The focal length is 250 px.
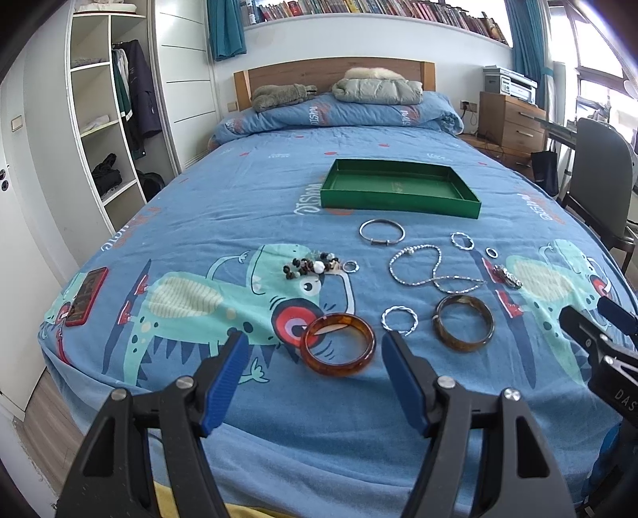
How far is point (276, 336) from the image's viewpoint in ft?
0.824

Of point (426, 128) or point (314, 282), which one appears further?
point (426, 128)

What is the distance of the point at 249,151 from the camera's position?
3.124ft

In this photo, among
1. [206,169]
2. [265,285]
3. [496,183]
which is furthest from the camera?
[206,169]

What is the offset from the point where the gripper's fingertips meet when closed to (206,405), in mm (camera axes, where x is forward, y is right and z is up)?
(-67, -35, -9)

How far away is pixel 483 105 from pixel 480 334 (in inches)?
86.87

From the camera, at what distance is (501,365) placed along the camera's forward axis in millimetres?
188

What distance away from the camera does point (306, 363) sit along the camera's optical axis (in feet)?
0.749

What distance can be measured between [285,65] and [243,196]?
163.0 centimetres

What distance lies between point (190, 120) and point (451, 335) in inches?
73.94

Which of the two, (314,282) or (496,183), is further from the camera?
(496,183)

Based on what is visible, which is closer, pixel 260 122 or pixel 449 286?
pixel 449 286

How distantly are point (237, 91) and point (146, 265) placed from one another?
72.67 inches

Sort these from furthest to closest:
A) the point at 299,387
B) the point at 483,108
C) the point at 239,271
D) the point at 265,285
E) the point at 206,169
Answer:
the point at 483,108 > the point at 206,169 > the point at 239,271 > the point at 265,285 > the point at 299,387

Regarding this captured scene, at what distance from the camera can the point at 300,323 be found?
0.269 metres

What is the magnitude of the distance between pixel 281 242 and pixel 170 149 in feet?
4.689

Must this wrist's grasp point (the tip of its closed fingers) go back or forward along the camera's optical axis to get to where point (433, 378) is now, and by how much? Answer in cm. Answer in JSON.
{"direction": "back", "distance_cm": 5.7}

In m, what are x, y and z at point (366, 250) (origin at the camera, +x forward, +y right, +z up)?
(0.344, 0.072, 0.026)

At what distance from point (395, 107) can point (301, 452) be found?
158.3 cm

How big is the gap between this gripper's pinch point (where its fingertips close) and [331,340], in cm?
12.6

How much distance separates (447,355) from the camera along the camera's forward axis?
0.211 meters

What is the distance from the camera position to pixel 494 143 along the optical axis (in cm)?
133.1

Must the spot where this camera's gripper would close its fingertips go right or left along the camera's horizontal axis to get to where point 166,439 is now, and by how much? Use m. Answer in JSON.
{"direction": "left", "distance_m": 0.040}

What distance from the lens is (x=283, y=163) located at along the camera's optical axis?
2.297 feet

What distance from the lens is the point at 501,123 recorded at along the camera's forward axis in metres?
1.197

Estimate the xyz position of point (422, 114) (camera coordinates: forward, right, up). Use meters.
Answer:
(1.166, 0.648, 0.930)

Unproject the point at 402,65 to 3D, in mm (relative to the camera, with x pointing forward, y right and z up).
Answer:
(1290, 656, 1534)
